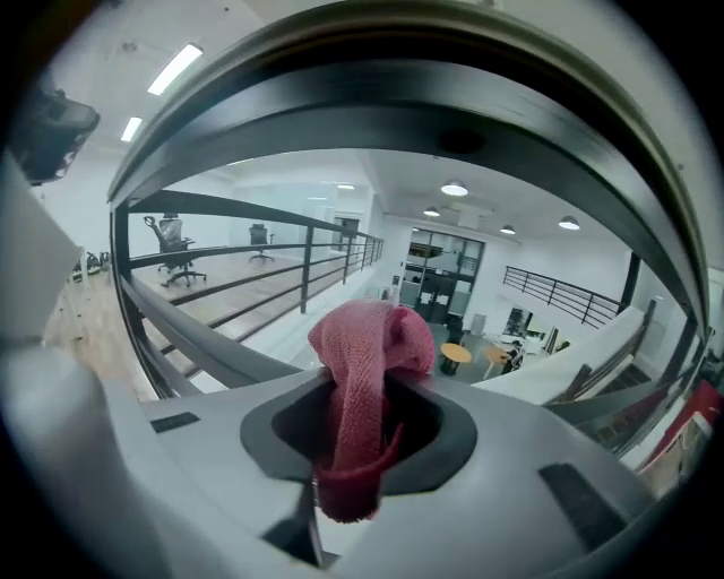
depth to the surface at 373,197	4.6m
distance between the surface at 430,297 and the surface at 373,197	5.9m
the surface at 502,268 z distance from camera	6.9m
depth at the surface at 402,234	7.8m
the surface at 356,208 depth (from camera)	7.7m
